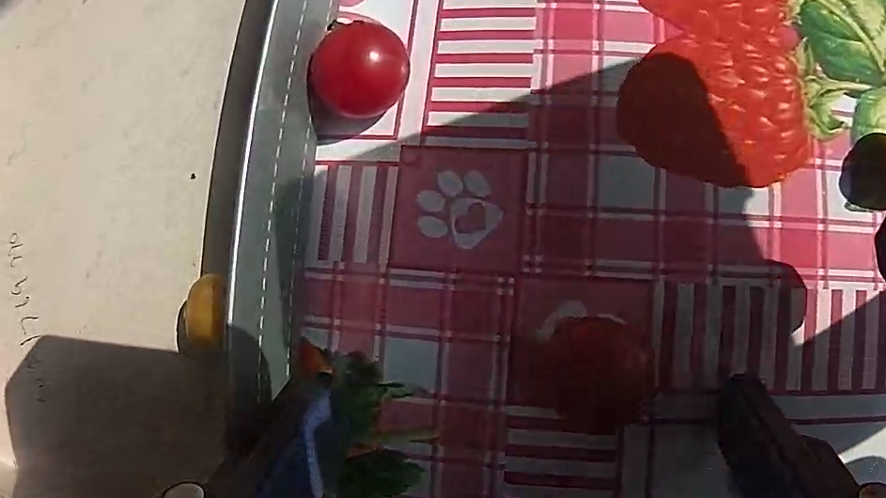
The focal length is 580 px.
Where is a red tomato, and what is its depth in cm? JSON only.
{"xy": [362, 65], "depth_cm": 12.3}
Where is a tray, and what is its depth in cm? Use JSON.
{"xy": [101, 137], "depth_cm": 14.5}
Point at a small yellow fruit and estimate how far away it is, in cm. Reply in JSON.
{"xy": [205, 298], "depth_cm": 11.2}
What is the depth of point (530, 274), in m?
0.130
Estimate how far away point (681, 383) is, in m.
0.123
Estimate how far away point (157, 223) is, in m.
0.138
